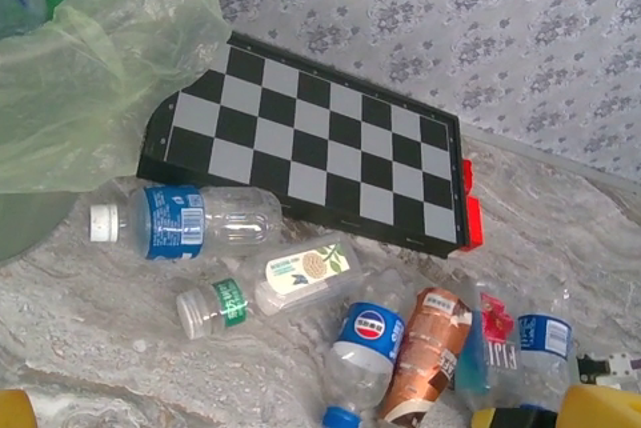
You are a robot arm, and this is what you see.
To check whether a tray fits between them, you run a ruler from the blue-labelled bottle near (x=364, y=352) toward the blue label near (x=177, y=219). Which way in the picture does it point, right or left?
left

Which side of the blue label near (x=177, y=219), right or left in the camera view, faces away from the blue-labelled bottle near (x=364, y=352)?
left

